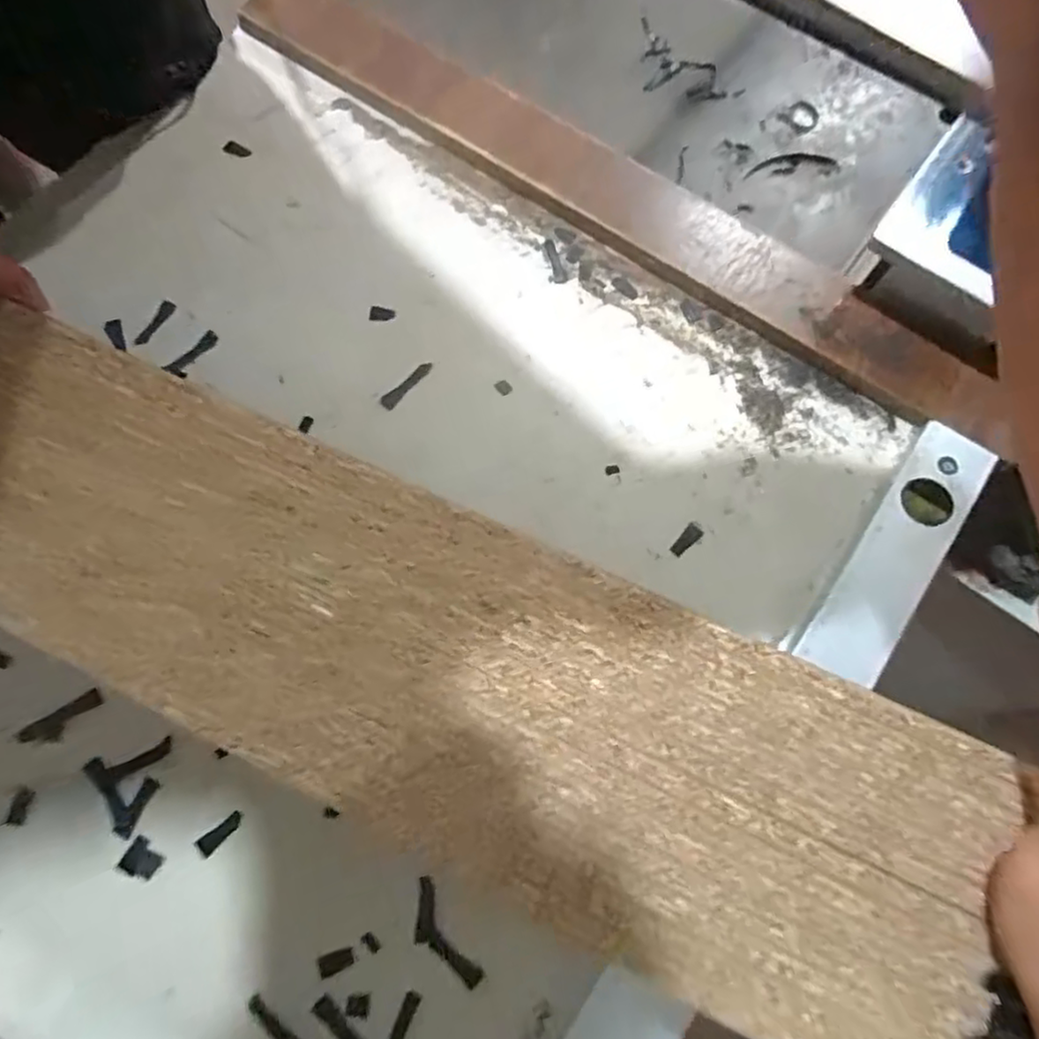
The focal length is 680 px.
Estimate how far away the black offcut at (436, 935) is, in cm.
38.3
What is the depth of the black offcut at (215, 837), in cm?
40.8
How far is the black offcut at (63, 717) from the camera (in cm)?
42.7
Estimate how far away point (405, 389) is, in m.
0.496
